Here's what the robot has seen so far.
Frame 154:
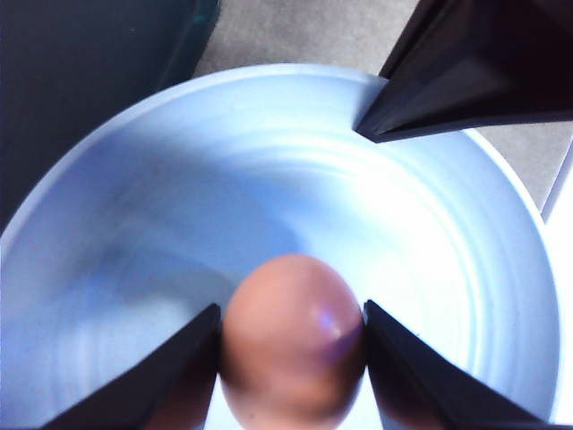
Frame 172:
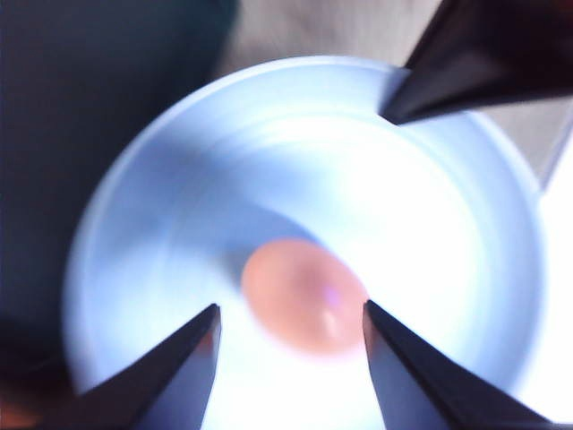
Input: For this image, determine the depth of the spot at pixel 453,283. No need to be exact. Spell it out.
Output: eight inches
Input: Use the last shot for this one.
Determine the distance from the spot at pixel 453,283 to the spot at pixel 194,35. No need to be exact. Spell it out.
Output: eight inches
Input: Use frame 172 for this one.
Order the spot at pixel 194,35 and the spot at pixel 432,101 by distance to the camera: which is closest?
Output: the spot at pixel 432,101
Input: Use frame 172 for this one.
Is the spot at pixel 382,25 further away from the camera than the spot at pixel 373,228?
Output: yes
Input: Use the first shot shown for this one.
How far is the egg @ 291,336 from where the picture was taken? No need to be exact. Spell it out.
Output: four inches
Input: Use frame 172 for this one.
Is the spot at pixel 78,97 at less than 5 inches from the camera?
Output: no
